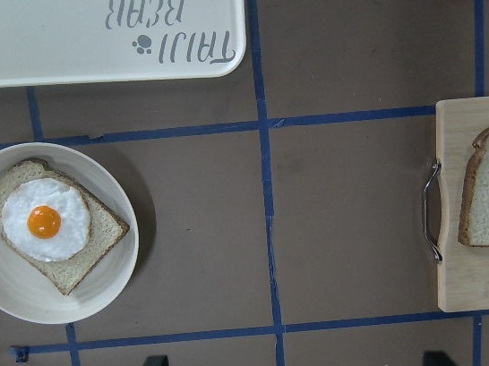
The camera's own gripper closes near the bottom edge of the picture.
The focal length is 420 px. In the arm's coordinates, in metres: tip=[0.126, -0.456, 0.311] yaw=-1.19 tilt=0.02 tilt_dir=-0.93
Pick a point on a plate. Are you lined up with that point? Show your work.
Plate: pixel (8, 282)
Spot straight below the gripper: (269, 234)
Gap right in the image ≈ -0.297 m
Gap up in the image ≈ -0.047 m
Image right, in the arm's axes = (cos(yaw), sin(yaw)) = (cos(-1.19), sin(-1.19)) = (0.372, -0.928)
Image up, in the arm's axes = (-sin(yaw), cos(yaw)) = (0.928, 0.372)
Move = gap right × image right + gap up × image up = -0.297 × (0.372, -0.928) + (-0.047) × (0.928, 0.372) = (-0.154, 0.258) m
Goal = tip + move = (0.126, -0.456) + (-0.154, 0.258) = (-0.028, -0.198) m
Distance to move = √((-0.154)² + 0.258²) = 0.300 m
Lined up (within 0.02 m)? 0.300 ≥ 0.02, so no
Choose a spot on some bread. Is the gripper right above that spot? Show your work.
Bread: pixel (108, 230)
Spot straight below the gripper: (269, 234)
Gap right in the image ≈ -0.175 m
Gap up in the image ≈ 0.012 m
Image right, in the arm's axes = (cos(yaw), sin(yaw)) = (cos(-1.19), sin(-1.19)) = (0.372, -0.928)
Image up, in the arm's axes = (-sin(yaw), cos(yaw)) = (0.928, 0.372)
Move = gap right × image right + gap up × image up = -0.175 × (0.372, -0.928) + 0.012 × (0.928, 0.372) = (-0.054, 0.167) m
Goal = tip + move = (0.126, -0.456) + (-0.054, 0.167) = (0.072, -0.289) m
Distance to move = √((-0.054)² + 0.167²) = 0.176 m
Lined up (within 0.02 m)? 0.176 ≥ 0.02, so no
